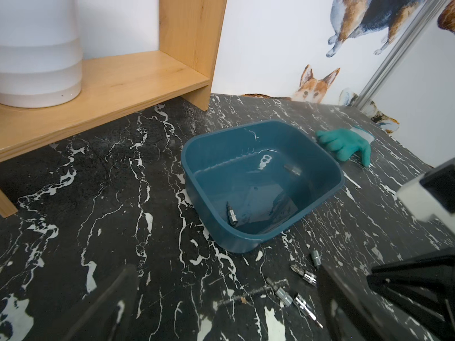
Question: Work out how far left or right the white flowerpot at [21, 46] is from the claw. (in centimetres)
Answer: left: 18.8cm

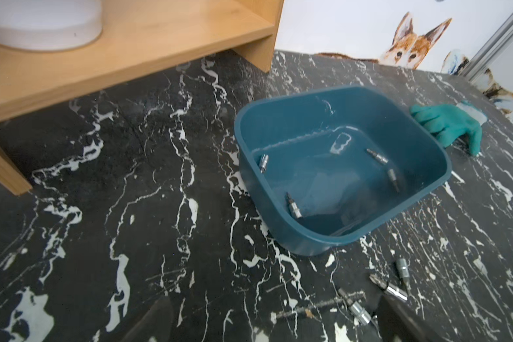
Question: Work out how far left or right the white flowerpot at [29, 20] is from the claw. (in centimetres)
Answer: left: 18.7cm

